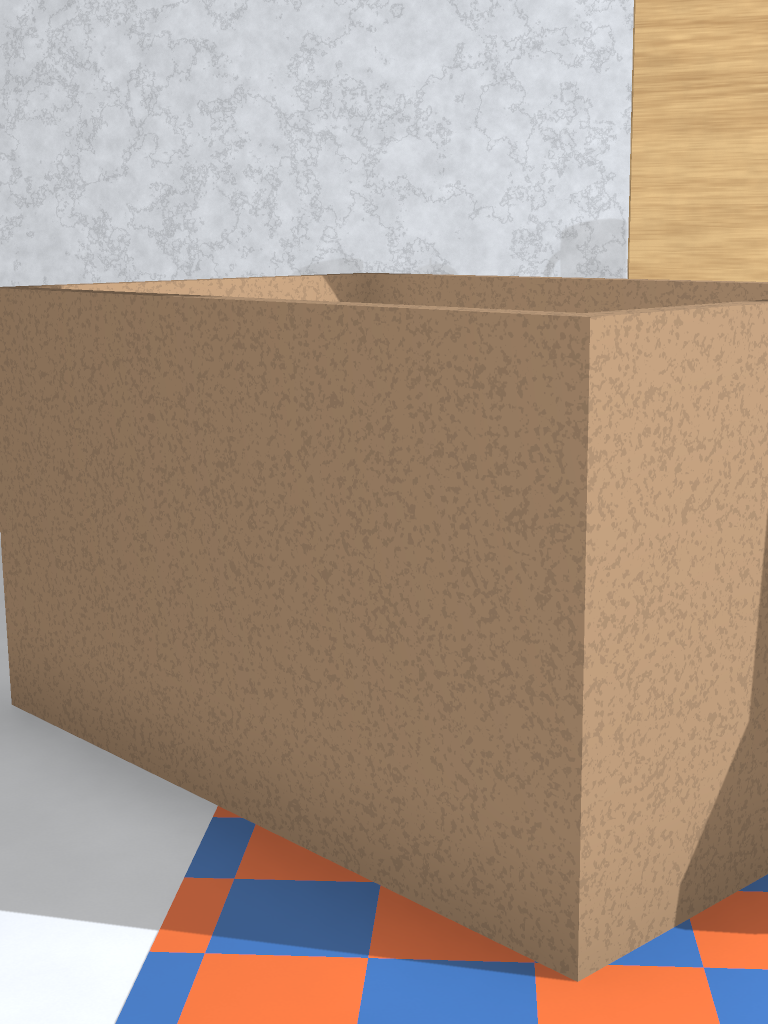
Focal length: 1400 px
Comparing point (x=144, y=558) with point (x=408, y=1014), the object at greater depth is point (x=144, y=558).
In this image, the depth of point (x=692, y=7) is roughly 1775 millimeters.
The range from the camera to point (x=431, y=567) is 379 millimeters.
Of point (x=447, y=740) and point (x=127, y=426), the more remote from the camera is point (x=127, y=426).
